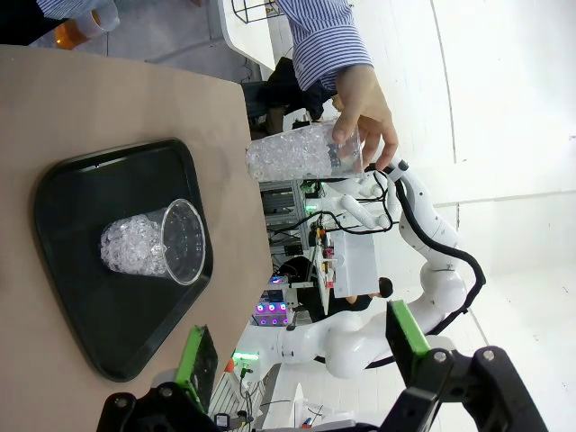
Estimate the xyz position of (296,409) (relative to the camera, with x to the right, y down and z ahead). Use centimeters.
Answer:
(0.4, 73.0, 121.3)

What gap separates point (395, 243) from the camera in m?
4.069

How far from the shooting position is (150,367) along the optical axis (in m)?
0.406

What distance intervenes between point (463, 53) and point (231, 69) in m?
2.851

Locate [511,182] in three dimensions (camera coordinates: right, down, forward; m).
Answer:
(2.883, -0.691, 3.636)

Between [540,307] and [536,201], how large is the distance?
1477 mm

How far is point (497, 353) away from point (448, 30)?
4.459 m

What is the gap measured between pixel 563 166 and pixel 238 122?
4660mm

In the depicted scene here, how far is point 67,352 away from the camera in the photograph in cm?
26.6

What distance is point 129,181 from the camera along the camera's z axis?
393mm

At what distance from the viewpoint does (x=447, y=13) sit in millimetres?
3122

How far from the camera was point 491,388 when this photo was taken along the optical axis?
0.281 feet

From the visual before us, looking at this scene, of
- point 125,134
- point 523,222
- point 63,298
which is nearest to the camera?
point 63,298

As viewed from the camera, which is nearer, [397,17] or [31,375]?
[31,375]

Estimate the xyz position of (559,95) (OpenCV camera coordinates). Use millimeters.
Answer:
(3550, -1860, 3028)

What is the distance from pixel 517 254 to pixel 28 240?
503.0 centimetres

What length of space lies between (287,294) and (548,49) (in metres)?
4.631

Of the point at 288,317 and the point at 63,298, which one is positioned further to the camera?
the point at 288,317

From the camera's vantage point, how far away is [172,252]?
37.2 cm

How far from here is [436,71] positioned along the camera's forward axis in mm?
3451

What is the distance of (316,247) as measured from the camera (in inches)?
108.67

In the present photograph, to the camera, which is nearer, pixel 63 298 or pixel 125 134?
pixel 63 298

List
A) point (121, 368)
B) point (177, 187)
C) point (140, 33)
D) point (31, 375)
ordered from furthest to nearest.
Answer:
point (140, 33) > point (177, 187) > point (121, 368) > point (31, 375)
